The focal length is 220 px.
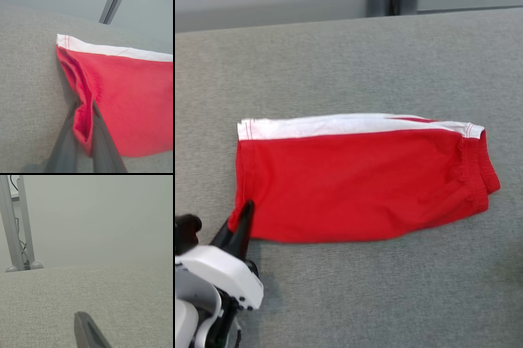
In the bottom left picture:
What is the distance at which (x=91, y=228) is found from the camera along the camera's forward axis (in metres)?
0.664

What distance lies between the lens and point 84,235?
2.195 ft

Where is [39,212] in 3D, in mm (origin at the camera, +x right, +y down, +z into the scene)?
(-126, -132, 619)

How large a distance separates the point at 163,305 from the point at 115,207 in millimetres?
425

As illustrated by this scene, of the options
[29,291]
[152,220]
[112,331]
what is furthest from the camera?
[152,220]

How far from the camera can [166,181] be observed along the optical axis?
0.646m

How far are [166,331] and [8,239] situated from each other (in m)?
0.512

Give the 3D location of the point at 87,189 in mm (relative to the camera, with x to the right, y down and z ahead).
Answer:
(-4, -178, 617)

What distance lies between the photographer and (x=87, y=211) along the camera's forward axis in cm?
64.2

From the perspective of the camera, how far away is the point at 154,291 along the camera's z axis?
29.7 cm

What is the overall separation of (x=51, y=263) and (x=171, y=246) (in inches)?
13.41

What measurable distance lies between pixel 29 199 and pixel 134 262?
349 mm

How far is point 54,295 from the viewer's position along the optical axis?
287 mm

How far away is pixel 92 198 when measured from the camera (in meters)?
0.630

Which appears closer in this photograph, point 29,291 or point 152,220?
point 29,291

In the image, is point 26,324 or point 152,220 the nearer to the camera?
point 26,324

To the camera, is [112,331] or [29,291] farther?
[29,291]

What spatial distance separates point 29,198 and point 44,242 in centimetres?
12.6

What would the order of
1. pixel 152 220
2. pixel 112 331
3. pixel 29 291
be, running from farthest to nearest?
pixel 152 220, pixel 29 291, pixel 112 331

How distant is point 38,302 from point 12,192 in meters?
0.413

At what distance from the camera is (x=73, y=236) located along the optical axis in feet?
2.181

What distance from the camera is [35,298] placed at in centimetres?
28.0

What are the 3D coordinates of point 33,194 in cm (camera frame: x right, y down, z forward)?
(-13.7, -17.2, 59.7)
